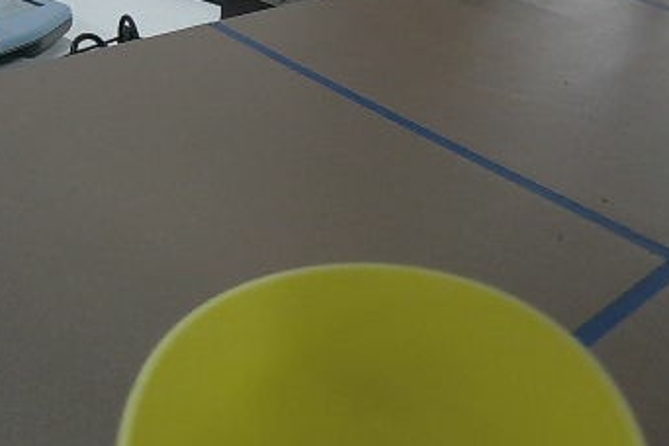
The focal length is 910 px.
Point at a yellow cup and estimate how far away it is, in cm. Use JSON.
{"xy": [360, 417], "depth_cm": 15.6}
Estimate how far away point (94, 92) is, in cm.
59.5
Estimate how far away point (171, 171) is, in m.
0.514
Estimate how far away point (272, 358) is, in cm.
15.0
